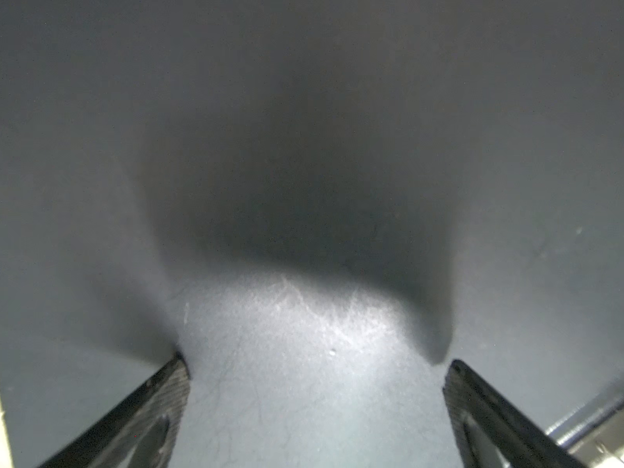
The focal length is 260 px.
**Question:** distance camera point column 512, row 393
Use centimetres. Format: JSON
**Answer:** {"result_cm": 10.7}

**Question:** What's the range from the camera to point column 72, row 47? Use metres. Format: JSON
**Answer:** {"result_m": 0.053}

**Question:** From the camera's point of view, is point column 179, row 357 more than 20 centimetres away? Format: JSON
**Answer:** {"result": false}

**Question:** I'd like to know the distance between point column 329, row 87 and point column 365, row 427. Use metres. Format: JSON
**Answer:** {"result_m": 0.130}

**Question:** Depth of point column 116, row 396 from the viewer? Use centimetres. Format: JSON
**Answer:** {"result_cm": 10.3}

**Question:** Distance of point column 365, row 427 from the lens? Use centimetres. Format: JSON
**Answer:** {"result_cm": 11.9}

